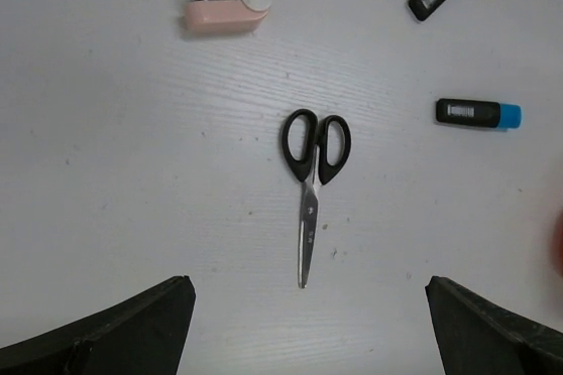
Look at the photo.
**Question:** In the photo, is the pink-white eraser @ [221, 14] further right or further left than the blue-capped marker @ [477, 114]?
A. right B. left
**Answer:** B

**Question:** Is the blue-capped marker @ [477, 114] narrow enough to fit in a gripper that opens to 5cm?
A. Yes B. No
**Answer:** A

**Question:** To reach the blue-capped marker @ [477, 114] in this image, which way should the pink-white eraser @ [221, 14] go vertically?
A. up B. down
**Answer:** B

